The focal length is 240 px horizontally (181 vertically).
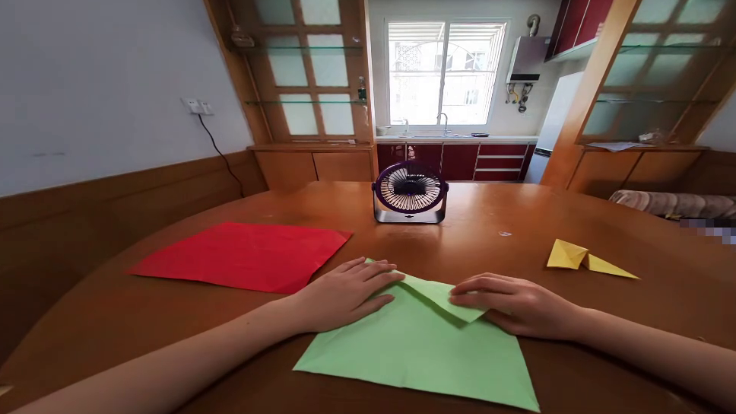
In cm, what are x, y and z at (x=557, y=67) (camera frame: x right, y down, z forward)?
(229.9, -222.9, 284.8)

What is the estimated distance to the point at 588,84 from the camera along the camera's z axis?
1488 millimetres

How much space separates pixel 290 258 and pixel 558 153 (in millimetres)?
2212

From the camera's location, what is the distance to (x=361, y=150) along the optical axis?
173.2 cm

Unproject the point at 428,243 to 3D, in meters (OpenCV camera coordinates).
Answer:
(0.120, 0.095, 0.450)

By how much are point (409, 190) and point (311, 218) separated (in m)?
0.25

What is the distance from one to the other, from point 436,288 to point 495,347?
0.331 feet

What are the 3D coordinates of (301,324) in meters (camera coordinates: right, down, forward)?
(-0.066, 0.158, 0.242)

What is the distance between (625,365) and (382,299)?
0.25 m

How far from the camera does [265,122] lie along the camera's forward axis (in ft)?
6.88

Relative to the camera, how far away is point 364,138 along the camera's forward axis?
2013mm

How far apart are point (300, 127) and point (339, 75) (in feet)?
1.83

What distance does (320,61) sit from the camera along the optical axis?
1.75 meters

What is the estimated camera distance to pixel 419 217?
0.56 meters

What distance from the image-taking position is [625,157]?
151.0cm

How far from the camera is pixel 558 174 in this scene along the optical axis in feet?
5.69

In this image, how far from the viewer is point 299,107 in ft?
6.40

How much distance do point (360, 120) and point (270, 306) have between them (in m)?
2.00
